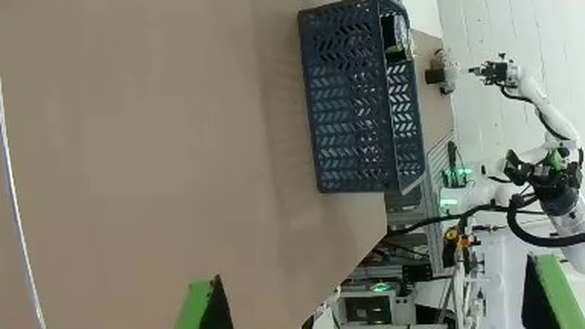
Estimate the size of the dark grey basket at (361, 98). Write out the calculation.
Real span ≈ 27.0 cm
Opposite edges: (350, 0), (373, 190)
Apparent span = √((373 - 350)² + (190 - 0)²) = 191 px
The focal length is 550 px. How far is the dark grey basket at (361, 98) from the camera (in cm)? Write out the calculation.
Depth = focal length × real span / apparent span = 550 × 27.0 / 191 = 77.7 cm
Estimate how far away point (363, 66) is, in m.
0.765
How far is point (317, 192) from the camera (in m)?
0.804
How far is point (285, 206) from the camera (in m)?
0.695
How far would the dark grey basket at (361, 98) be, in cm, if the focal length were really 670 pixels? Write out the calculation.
Depth = focal length × real span / apparent span = 670 × 27.0 / 191 = 94.7 cm
